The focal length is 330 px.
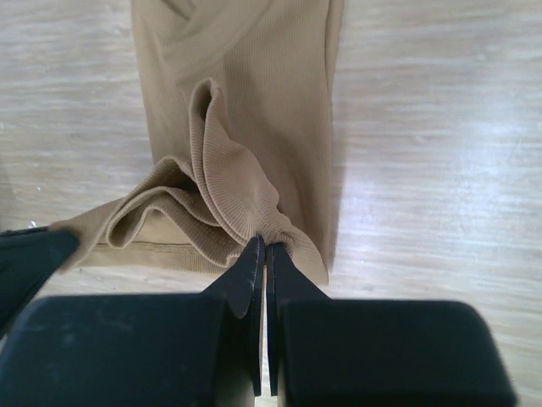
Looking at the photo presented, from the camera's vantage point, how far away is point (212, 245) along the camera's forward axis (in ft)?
0.553

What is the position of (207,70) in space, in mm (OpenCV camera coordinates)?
(-48, -99, 248)

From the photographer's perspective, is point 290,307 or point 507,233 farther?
point 507,233

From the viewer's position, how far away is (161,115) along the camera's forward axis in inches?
10.91

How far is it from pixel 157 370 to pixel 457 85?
9.20 inches

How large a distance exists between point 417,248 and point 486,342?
0.237 meters

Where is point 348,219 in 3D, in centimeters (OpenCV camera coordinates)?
(6.0, 1.3, 26.0)

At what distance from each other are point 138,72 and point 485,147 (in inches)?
10.44

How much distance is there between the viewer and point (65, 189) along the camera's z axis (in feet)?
1.132

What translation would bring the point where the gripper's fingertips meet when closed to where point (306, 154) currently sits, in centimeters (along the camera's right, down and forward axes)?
(2.9, -5.4, 9.8)

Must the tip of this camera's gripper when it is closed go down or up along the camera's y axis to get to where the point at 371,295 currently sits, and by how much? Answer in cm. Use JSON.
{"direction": "down", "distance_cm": 6.0}

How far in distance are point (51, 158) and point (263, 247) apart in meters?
0.311

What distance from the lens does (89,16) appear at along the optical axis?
0.874 feet

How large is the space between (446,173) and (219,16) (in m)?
0.193

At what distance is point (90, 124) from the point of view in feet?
1.001

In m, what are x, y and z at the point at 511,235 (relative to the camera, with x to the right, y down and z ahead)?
(0.165, 0.022, 0.227)

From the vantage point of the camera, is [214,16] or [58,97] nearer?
[214,16]

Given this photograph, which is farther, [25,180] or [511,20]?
[25,180]

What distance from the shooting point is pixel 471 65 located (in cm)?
20.0

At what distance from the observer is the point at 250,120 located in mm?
251

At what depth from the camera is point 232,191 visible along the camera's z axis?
159mm

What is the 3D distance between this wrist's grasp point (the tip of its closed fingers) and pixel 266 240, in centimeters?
1.2

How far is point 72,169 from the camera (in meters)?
0.332

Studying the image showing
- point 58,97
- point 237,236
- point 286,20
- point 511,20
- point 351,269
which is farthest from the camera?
point 58,97

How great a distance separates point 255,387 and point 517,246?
23.1 cm

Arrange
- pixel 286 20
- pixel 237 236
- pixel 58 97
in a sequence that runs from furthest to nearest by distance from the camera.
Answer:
1. pixel 58 97
2. pixel 286 20
3. pixel 237 236

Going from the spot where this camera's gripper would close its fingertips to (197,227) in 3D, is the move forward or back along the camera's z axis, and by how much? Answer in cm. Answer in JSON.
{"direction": "forward", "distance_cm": 2.3}
